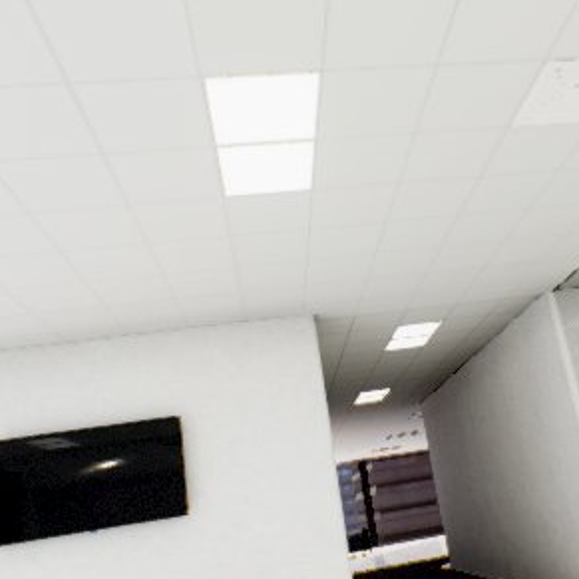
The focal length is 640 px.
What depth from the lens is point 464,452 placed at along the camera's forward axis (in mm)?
9237

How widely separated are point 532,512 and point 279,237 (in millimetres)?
4816

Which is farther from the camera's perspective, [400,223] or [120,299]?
[120,299]

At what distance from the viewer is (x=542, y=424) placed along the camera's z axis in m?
6.35

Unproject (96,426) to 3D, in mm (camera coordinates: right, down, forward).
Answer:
(-1526, 1136, 5378)

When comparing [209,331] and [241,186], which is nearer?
[241,186]

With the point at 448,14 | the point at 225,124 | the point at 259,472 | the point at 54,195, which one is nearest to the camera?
the point at 448,14

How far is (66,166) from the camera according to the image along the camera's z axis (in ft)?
10.6

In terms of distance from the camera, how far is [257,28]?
249 centimetres

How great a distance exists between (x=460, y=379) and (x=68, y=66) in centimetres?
761

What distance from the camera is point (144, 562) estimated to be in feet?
16.7

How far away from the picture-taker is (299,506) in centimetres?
521

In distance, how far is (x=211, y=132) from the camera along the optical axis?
3076 millimetres

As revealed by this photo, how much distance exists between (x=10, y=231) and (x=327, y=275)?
216 centimetres

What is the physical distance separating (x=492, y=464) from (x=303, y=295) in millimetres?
4385

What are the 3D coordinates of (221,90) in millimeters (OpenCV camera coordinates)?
(-261, -825, 2804)

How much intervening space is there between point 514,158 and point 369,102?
3.59 ft

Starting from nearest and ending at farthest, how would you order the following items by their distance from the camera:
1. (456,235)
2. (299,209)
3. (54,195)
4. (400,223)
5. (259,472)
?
(54,195) → (299,209) → (400,223) → (456,235) → (259,472)

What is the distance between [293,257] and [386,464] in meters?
76.0

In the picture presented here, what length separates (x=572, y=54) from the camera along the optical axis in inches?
109

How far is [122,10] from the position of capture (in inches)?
93.4

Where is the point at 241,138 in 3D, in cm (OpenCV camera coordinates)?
(-20, -71, 314)

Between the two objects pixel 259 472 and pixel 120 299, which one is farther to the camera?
pixel 259 472
